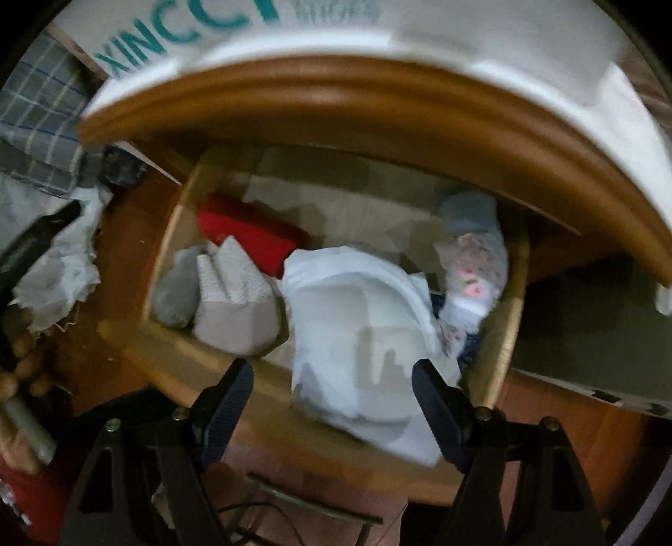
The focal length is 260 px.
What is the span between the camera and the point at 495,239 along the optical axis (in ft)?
0.661

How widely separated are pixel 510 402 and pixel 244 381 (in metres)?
0.607

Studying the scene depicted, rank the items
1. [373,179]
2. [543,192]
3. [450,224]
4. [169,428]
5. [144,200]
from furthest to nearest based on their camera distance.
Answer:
[144,200], [373,179], [450,224], [543,192], [169,428]

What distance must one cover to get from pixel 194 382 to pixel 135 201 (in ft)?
2.993

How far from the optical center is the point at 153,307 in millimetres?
231

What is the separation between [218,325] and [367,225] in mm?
194

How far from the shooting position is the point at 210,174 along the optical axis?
0.271 m

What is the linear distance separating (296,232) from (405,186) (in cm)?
13.9

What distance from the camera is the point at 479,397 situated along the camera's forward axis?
0.612ft

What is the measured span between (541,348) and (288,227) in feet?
1.270

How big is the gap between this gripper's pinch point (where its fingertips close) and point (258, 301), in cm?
15.2

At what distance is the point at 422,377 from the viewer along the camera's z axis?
0.101 m

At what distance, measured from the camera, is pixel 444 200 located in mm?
256

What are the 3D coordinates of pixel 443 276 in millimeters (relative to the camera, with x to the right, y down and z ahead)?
(120, -14, 259)

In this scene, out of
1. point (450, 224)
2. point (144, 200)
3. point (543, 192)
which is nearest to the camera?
point (543, 192)

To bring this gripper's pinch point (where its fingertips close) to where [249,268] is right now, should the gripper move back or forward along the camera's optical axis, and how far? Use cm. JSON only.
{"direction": "forward", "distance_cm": 12.7}

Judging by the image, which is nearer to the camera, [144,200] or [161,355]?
[161,355]

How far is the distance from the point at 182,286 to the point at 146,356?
8.8 centimetres

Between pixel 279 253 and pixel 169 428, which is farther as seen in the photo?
pixel 279 253

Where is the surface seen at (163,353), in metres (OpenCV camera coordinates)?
(-0.163, 0.062, 0.206)

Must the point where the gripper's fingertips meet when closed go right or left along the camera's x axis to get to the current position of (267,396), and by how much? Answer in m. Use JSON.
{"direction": "left", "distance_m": 0.058}

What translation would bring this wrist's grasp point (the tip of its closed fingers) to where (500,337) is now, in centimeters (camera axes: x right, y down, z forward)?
(14.5, 0.5, 5.9)

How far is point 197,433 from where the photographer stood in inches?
2.54

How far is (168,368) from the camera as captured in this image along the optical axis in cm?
18.5

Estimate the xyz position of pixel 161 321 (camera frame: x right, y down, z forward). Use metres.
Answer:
(-0.186, 0.035, 0.236)

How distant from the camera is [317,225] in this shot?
292 mm

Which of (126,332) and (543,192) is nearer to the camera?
(543,192)
